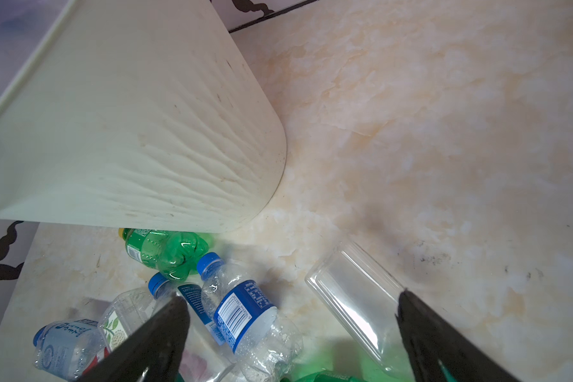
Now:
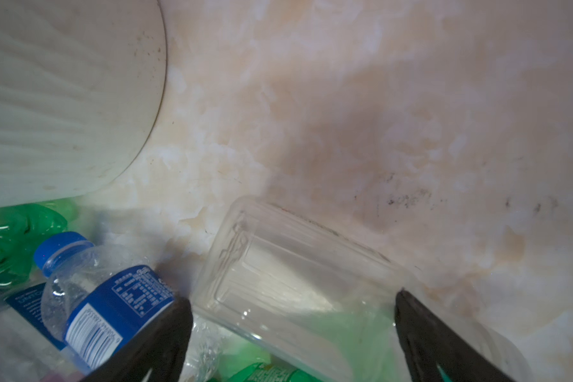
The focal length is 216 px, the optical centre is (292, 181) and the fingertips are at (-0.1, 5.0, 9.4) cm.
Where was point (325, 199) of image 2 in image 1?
[377, 253]
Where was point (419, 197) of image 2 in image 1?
[442, 258]
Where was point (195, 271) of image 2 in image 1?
[284, 293]
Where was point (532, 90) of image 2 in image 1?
[512, 199]
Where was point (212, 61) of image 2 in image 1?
[311, 165]
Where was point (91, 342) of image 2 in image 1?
[233, 316]
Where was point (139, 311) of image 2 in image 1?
[259, 304]
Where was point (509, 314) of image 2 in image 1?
[522, 358]
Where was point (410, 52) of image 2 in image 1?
[430, 171]
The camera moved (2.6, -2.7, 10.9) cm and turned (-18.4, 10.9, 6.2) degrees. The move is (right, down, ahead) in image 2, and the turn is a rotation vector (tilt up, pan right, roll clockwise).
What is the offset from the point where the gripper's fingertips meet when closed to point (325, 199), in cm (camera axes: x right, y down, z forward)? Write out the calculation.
Match in image 1: (377, 253)
Lens distortion: small, but non-square pixels can throw off triangulation
Estimated depth ≈ 15.2 cm
Right of the camera = (x - centre x) × depth / focal length = (325 - 292) × 15.2 / 216 = 2.3 cm
Down from the camera = (y - centre y) × depth / focal length = (199 - 181) × 15.2 / 216 = 1.3 cm
From the fingertips = (right, down, depth) - fingertips = (2.3, 1.3, 15.2) - (-0.1, 5.0, 9.4) = (2.4, -3.7, 5.8) cm
Between the fingers? no
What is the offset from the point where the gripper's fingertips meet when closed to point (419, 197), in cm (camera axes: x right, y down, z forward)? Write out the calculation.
Match in image 1: (442, 258)
Lens distortion: small
With the camera's turn undone = (442, 258) rotated by (18.4, -10.9, -6.2) degrees = (385, 170)
Disparity in x = 385 - 419 = -34 px
Pixels from centre = 385 - 292 = 93 px
Depth = (focal length × move right - pixels from centre × move ahead) / disparity = (216 × 2.6 - 93 × 10.9) / (-34) = (561.6 - 1013.7) / (-34) = -452.1 / (-34) = 13.3 cm
Right of the camera = (x - centre x) × depth / focal length = (419 - 292) × 13.3 / 216 = 7.8 cm
Down from the camera = (y - centre y) × depth / focal length = (197 - 181) × 13.3 / 216 = 1.0 cm
From the fingertips = (right, down, depth) - fingertips = (7.8, 1.0, 13.3) - (-0.1, 5.0, 9.4) = (7.9, -4.0, 3.9) cm
Between the fingers? no
